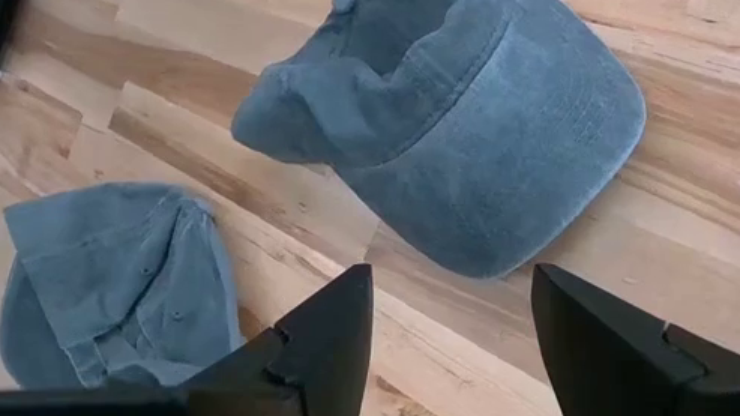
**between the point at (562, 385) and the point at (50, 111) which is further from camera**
The point at (50, 111).

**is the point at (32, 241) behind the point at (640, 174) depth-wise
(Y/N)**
Y.

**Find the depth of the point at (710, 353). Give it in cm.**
About 6.2 centimeters.

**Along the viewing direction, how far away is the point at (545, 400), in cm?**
About 23.9 centimeters.

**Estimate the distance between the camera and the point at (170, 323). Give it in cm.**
About 35.3 centimeters.

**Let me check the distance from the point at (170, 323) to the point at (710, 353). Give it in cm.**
About 34.9 centimeters.

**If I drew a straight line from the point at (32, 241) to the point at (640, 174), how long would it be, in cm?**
About 39.2 centimeters.

